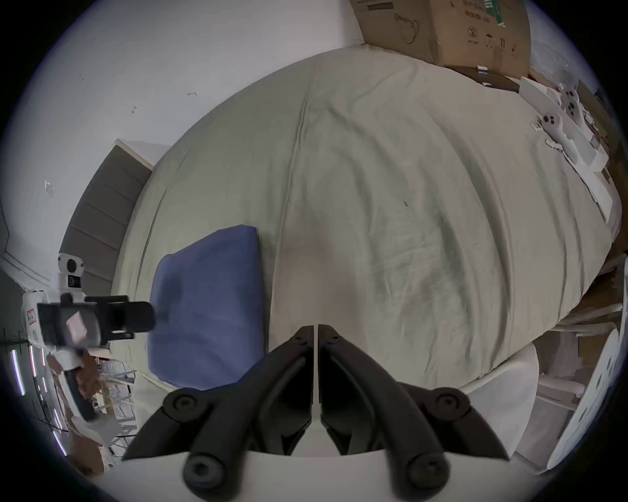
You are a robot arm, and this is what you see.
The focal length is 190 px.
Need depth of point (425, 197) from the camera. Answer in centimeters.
16.3 centimeters

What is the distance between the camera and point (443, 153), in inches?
6.7 inches

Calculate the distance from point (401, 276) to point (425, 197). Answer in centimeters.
8.7 centimeters

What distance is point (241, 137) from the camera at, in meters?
0.361 meters

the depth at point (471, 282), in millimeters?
121 millimeters

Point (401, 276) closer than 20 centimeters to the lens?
yes

